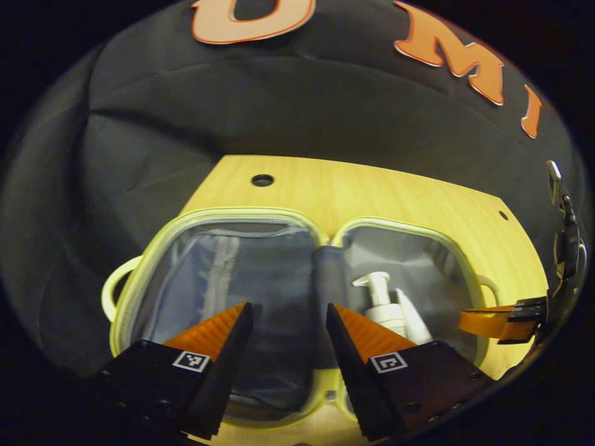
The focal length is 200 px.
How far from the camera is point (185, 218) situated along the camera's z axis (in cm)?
27.5

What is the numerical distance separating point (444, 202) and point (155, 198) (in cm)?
91.3

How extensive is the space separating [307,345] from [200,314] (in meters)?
0.141

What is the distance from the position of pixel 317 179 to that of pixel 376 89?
0.309m

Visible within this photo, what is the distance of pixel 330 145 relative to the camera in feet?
1.648

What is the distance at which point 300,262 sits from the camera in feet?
0.862

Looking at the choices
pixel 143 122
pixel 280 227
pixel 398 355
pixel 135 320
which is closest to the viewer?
pixel 398 355

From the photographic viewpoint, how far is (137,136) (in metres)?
0.395

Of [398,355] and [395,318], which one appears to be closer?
[398,355]

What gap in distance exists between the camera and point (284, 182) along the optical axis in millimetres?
493

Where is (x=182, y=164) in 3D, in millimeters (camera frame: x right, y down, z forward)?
(-359, -211, 531)

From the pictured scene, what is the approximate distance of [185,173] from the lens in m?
0.554

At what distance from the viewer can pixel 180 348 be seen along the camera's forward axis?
0.221ft

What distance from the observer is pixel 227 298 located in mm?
229

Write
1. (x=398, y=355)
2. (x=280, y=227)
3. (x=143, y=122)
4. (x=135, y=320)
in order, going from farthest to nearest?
(x=143, y=122), (x=280, y=227), (x=135, y=320), (x=398, y=355)

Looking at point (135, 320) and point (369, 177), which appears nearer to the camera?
point (135, 320)

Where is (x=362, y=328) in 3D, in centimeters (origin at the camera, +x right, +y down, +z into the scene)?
(3.9, 7.2, 10.0)

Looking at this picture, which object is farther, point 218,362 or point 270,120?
point 270,120

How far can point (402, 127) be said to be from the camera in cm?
41.7

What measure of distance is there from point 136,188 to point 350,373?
72.4 centimetres

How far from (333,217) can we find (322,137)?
255 millimetres

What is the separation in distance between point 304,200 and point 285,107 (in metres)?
0.263

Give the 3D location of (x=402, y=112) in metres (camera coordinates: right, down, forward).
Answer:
(0.264, -0.313, 0.377)
